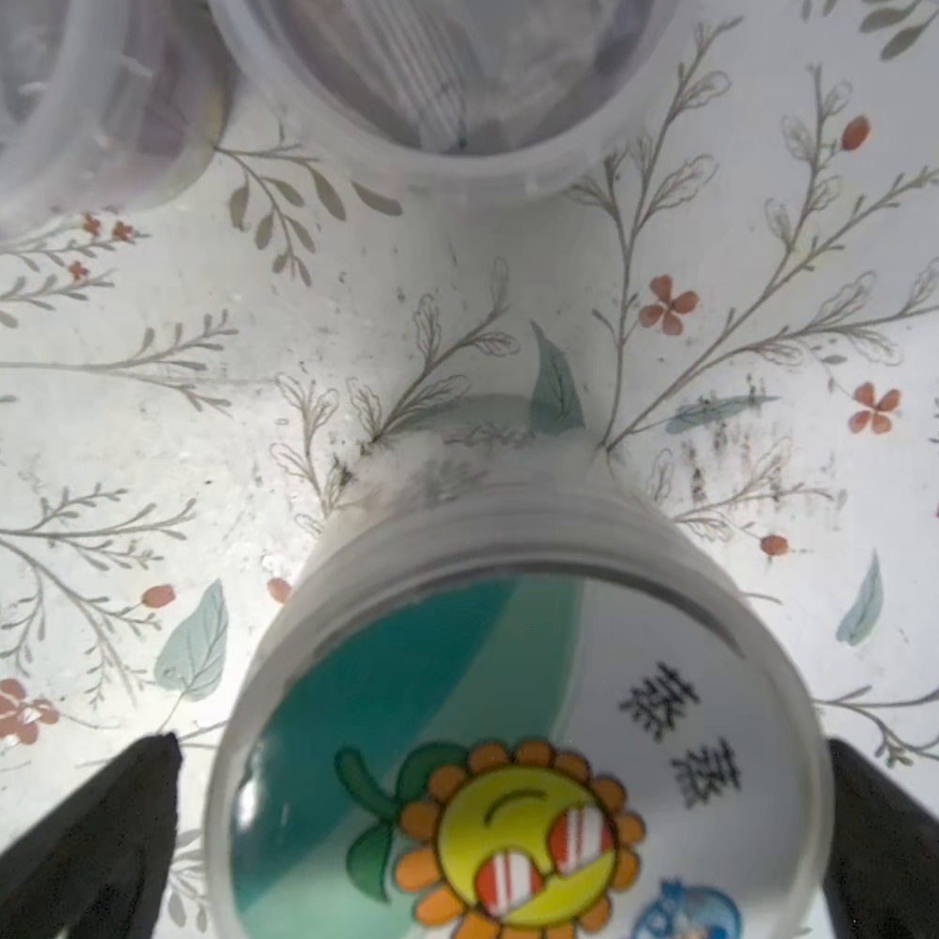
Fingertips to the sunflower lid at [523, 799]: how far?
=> I'd put it at 2cm.
